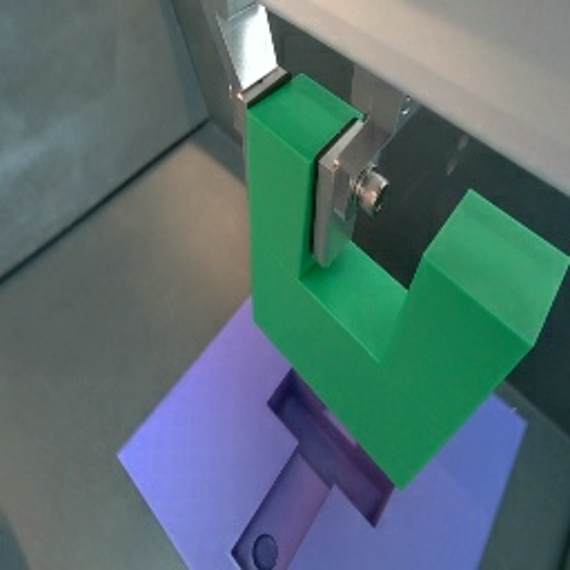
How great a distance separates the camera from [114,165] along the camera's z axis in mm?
441

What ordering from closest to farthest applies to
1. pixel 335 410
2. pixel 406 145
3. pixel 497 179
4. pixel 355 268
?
pixel 355 268 < pixel 335 410 < pixel 497 179 < pixel 406 145

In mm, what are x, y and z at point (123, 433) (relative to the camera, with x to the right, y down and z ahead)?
(-143, 103, 317)

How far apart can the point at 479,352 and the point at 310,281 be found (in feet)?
0.234

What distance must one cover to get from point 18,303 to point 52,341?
0.189 ft

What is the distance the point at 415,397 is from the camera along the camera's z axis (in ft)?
0.415

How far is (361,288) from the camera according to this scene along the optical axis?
0.484ft

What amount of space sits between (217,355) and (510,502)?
276 millimetres

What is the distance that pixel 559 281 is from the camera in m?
0.092

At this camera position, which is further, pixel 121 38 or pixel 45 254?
pixel 121 38

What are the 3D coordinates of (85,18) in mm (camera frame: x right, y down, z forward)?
(-237, -245, 422)

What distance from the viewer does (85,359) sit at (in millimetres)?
346

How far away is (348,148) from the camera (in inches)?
4.37

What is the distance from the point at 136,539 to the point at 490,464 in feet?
0.934

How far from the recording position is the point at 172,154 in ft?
1.574

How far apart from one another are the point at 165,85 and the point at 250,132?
1.352 ft

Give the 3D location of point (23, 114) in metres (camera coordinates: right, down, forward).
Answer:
(-0.289, -0.144, 0.389)

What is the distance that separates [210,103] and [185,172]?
9.3 cm

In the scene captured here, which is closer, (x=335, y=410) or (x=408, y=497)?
(x=335, y=410)

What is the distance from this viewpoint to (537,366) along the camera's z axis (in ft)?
1.052

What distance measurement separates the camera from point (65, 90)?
41.1 centimetres

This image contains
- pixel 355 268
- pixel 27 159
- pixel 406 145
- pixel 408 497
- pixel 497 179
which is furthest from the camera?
pixel 27 159
